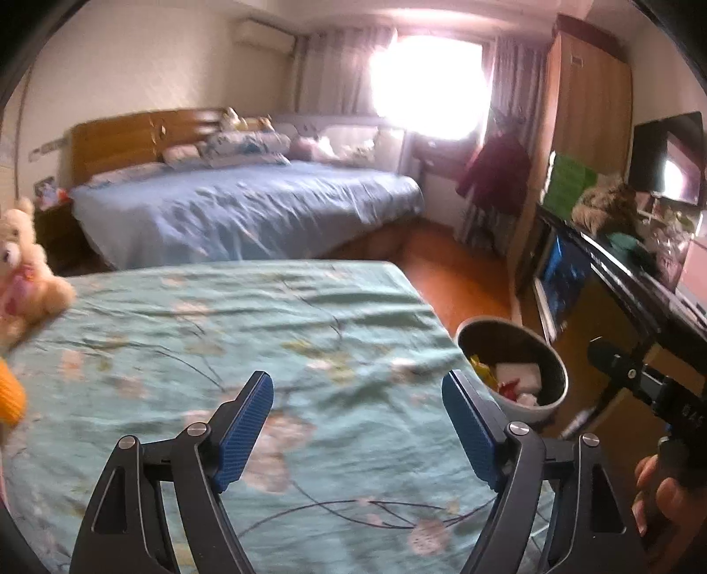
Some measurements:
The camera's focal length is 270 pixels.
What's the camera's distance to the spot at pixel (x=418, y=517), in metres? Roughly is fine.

about 0.15 metres

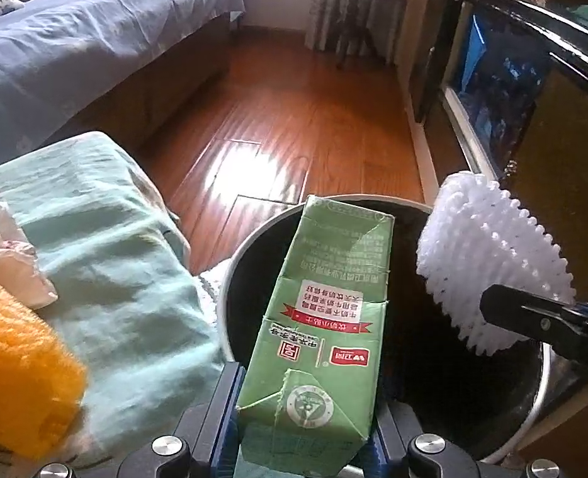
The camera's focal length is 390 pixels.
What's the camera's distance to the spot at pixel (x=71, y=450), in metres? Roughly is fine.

about 0.12 metres

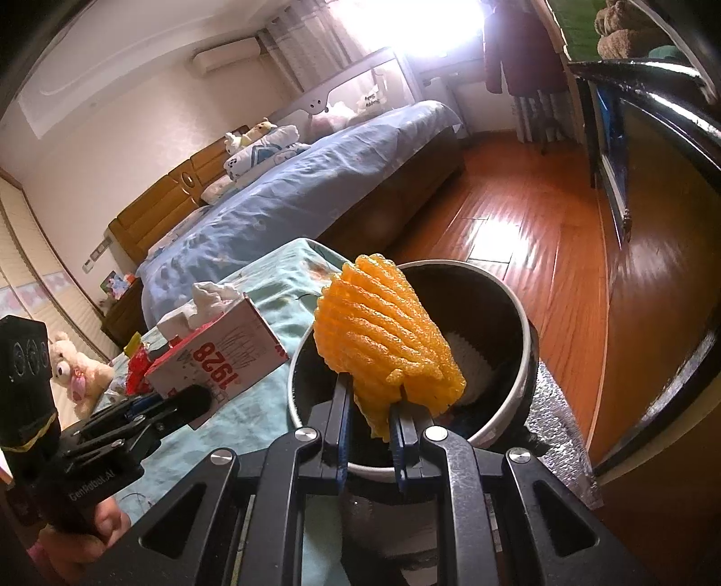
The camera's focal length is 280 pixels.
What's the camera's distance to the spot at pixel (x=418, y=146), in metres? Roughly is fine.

about 1.14 metres

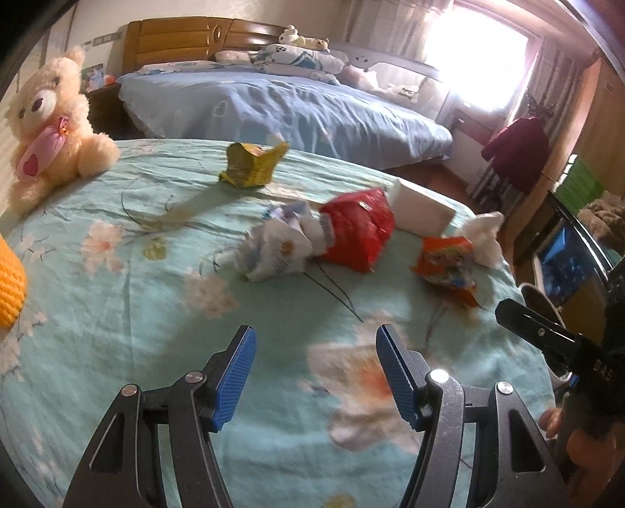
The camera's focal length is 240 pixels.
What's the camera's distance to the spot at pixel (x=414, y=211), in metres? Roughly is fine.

about 0.24 metres

